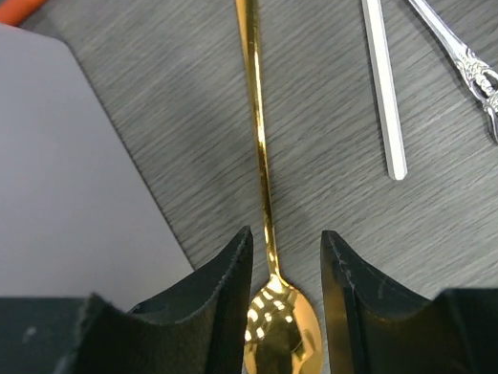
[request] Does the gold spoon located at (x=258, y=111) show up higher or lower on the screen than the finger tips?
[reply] Higher
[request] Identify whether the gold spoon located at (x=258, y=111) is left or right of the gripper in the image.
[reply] Left
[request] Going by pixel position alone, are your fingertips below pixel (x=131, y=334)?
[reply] No
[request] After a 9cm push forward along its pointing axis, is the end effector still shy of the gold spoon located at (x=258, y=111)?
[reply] No
